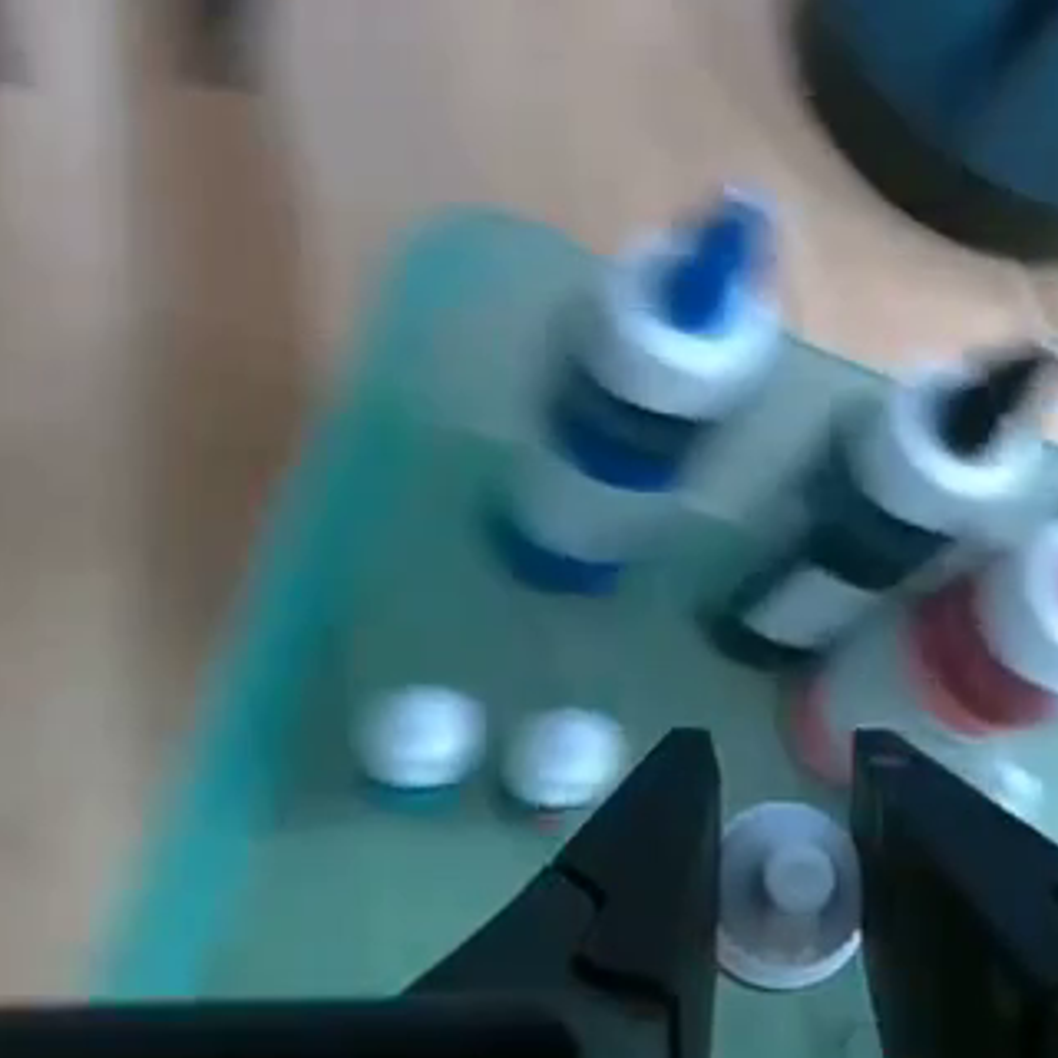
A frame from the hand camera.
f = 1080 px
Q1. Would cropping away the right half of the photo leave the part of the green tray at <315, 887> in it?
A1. Yes.

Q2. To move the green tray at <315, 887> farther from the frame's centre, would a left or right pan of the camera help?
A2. Right.

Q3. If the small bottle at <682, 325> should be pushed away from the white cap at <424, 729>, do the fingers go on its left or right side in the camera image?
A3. Left.

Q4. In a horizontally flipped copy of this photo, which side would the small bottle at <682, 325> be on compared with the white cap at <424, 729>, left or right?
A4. Left.

